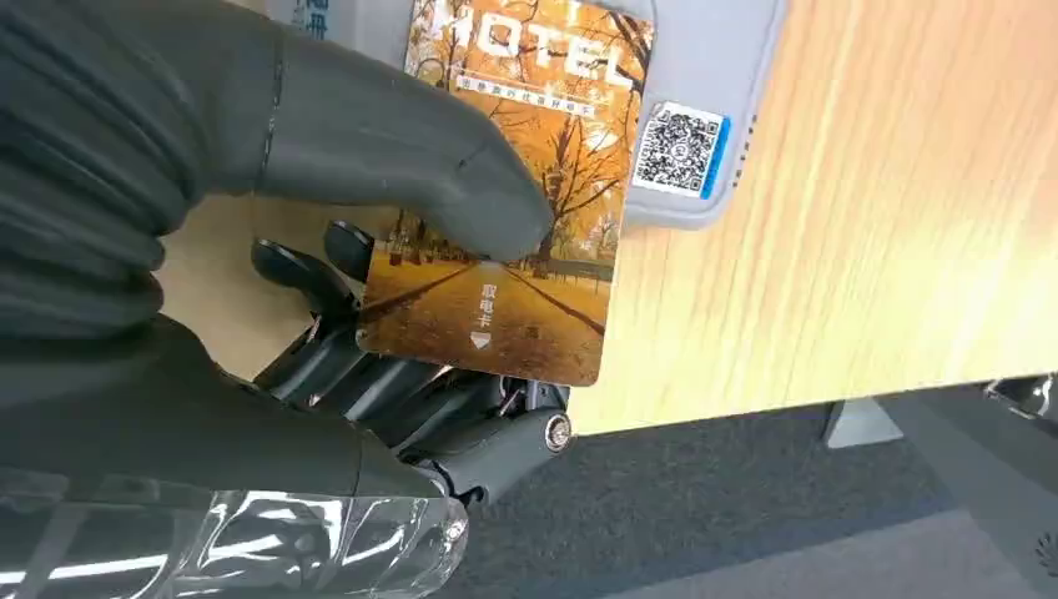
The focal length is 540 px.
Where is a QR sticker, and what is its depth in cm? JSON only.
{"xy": [685, 136], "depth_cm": 13.6}
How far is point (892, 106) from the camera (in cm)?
18.2
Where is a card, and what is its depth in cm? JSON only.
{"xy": [542, 61], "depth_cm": 11.3}
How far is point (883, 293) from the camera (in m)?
0.211
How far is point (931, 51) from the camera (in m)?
0.178
